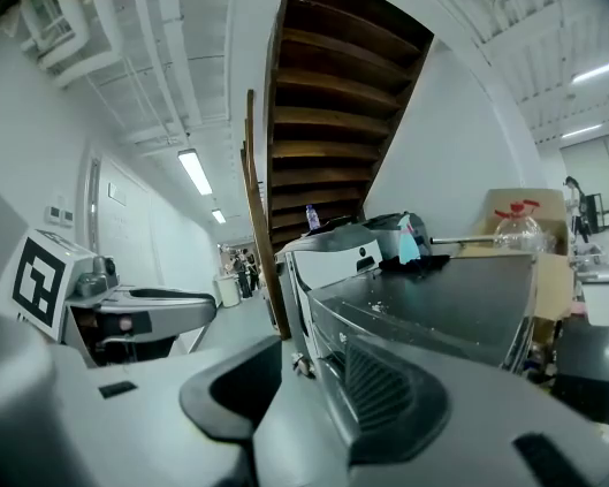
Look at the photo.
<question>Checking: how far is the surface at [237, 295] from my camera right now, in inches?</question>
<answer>163</answer>
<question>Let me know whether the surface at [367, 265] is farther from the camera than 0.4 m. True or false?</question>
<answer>true</answer>
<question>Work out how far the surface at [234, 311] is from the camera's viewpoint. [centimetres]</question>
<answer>343</answer>
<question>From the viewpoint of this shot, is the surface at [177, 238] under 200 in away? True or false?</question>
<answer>true</answer>
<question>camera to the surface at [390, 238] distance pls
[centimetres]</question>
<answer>123</answer>
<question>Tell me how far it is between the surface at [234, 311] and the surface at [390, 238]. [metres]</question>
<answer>3.42</answer>
